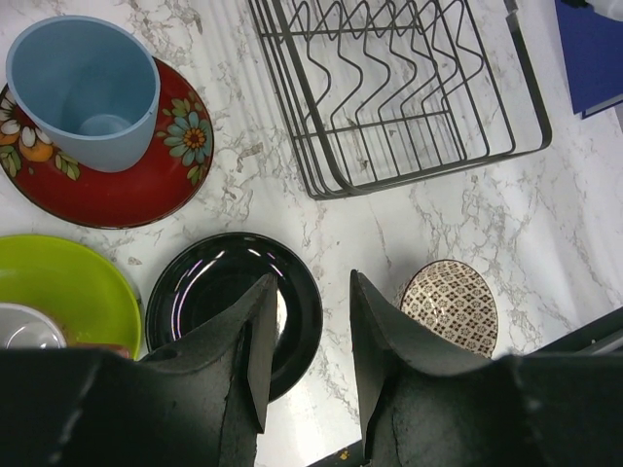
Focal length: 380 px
how much further does the gripper need to advance to be level with the light-blue cup
Measure in centimetres. Roughly is fine.
18 cm

Is the beige patterned bowl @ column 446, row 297 right of the gripper or left of it?
right

How far should I advance the hand so its fingertips are level with the lime-green plate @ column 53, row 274? Measure in centimetres. Roughly is fine.
8 cm

side-to-side offset of the light-blue cup from fingertips
Measure in centimetres. Roughly is fine.
left by 17 cm

how much further forward from the jaw tips to the beige patterned bowl
Measure in centimetres. Roughly is fine.
12 cm

